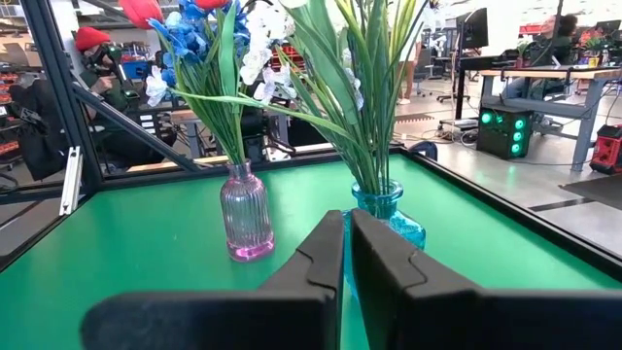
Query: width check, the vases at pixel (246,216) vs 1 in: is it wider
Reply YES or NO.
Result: YES
